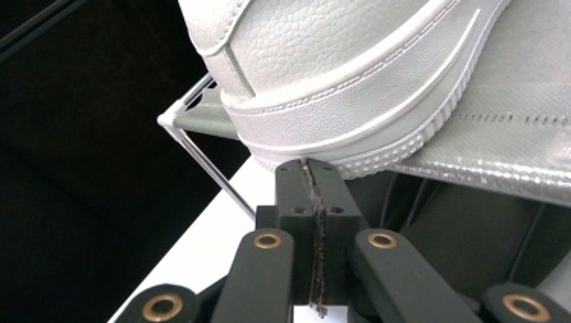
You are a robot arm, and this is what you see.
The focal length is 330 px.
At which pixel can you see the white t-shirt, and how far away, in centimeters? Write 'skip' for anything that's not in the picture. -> skip
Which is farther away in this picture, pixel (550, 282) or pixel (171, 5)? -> Pixel (171, 5)
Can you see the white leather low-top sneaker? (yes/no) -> Yes
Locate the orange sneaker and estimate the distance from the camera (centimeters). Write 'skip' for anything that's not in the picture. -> skip
